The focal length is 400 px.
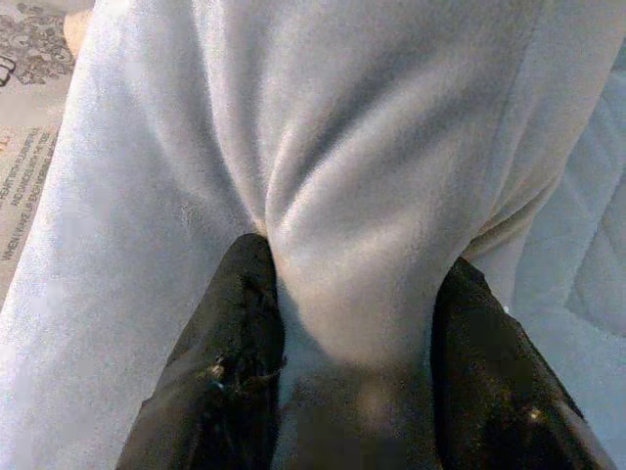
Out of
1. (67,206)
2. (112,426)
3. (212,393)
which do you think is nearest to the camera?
(212,393)

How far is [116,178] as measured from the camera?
0.11 metres

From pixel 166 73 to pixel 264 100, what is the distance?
0.04 m

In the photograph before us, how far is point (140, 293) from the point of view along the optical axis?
0.10 metres

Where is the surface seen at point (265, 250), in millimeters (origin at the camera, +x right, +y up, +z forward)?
(-10, -4, 84)

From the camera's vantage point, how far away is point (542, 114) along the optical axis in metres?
0.07

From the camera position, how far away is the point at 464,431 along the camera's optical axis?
63 mm

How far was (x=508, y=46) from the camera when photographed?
0.06 meters

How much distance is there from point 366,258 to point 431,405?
3.0cm

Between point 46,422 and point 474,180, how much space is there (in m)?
0.10

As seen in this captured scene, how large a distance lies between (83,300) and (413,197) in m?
0.09

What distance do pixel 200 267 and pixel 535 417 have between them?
0.08 metres

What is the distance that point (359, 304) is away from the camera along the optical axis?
0.07 m

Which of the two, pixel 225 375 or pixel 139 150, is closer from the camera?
pixel 225 375

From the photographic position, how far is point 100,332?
0.317ft

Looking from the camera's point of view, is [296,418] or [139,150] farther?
[139,150]

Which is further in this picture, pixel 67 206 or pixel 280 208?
pixel 67 206

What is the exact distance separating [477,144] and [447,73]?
0.01m

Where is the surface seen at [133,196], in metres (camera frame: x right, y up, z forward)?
(-0.048, 0.009, 0.106)

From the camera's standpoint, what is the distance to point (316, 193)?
2.71 inches

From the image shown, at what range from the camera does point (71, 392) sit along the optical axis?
91mm

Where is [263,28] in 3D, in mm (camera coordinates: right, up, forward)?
(-9, 35, 69)

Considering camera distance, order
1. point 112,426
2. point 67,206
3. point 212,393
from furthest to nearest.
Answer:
point 67,206
point 112,426
point 212,393
